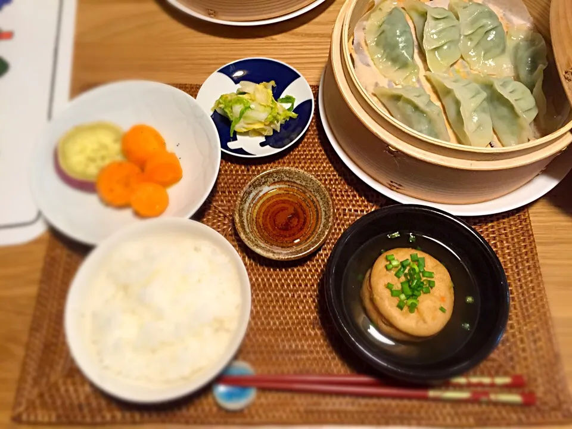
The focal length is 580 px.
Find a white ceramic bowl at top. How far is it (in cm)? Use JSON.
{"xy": [127, 114], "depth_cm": 36.0}
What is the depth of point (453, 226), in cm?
40.3
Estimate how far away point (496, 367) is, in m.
0.374
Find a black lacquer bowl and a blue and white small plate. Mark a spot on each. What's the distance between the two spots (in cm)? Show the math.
Black lacquer bowl: at (466, 280), depth: about 40.9 cm
Blue and white small plate: at (281, 90), depth: about 49.6 cm
Difference across the image: about 20.1 cm
Depth difference = 49.6 - 40.9 = 8.7 cm
Distance = sqrt(difference across the image^2 + depth difference^2) = sqrt(20.1^2 + 8.7^2) = 21.9 cm
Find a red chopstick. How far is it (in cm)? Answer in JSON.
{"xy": [388, 392], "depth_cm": 37.0}
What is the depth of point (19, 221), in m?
0.340
